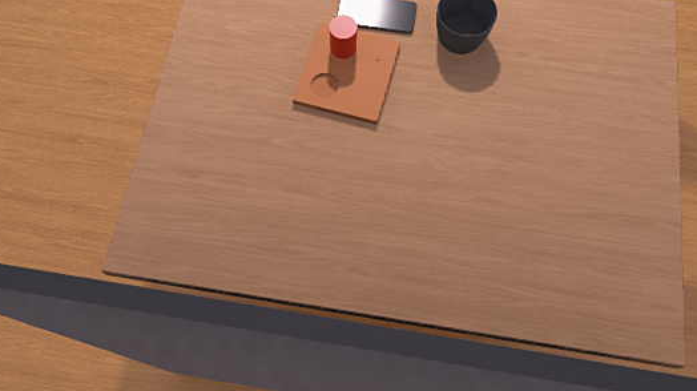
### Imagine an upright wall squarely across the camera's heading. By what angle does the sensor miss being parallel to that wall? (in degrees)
71 degrees

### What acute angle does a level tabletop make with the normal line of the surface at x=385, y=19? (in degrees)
90 degrees

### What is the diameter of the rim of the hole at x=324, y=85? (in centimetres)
5 cm

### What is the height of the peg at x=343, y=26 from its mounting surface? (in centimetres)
7 cm

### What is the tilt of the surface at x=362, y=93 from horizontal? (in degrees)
0 degrees

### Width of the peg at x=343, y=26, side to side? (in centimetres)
5 cm

